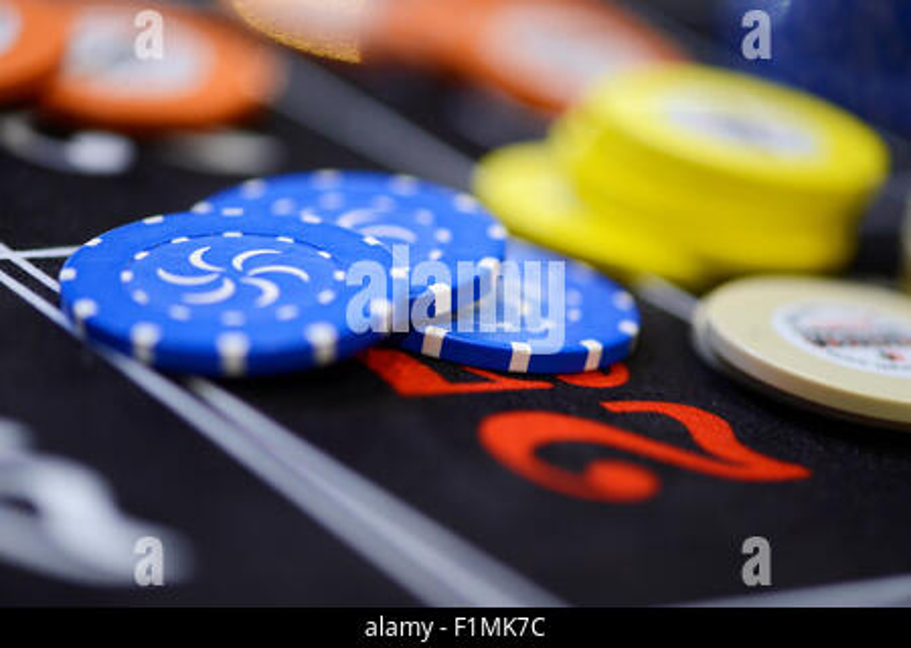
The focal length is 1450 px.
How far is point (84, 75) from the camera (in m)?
0.22
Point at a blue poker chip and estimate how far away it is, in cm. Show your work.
Pixel: (231, 294)
Edge pixels: (61, 290), (389, 294)
Span in pixels = sqrt((389 - 61)^2 + (294 - 290)^2) = 328 px
Actual span ≈ 3.4 cm
Depth = focal length * actual span / span in pixels = 1450 * 3.4 / 328 = 15.0 cm
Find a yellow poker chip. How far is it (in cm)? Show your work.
Pixel: (725, 167)
Edge pixels: (555, 126), (867, 199)
Span in pixels = sqrt((867 - 555)^2 + (199 - 126)^2) = 320 px
Actual span ≈ 4.6 cm
Depth = focal length * actual span / span in pixels = 1450 * 4.6 / 320 = 20.8 cm
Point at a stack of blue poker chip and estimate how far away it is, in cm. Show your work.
Pixel: (341, 282)
Edge pixels: (61, 274), (628, 294)
Span in pixels = sqrt((628 - 61)^2 + (294 - 274)^2) = 567 px
Actual span ≈ 6.2 cm
Depth = focal length * actual span / span in pixels = 1450 * 6.2 / 567 = 15.9 cm
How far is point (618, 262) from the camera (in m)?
0.20
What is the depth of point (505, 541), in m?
0.14
